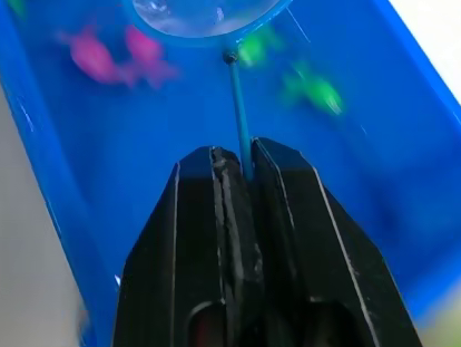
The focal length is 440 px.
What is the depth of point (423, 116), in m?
0.230
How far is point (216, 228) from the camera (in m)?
0.064
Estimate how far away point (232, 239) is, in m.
0.066
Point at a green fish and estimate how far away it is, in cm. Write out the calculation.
Pixel: (304, 85)
Edges: (289, 75), (337, 114)
Apparent size = sqrt((337 - 289)^2 + (114 - 75)^2) = 62 px
Real size: about 3.7 cm
Depth = focal length * real size / apparent size = 440 * 3.7 / 62 = 26.3 cm
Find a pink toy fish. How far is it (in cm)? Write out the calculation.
Pixel: (148, 64)
Edges: (127, 46), (173, 77)
Apparent size = sqrt((173 - 127)^2 + (77 - 46)^2) = 55 px
Real size: about 2.8 cm
Depth = focal length * real size / apparent size = 440 * 2.8 / 55 = 22.4 cm
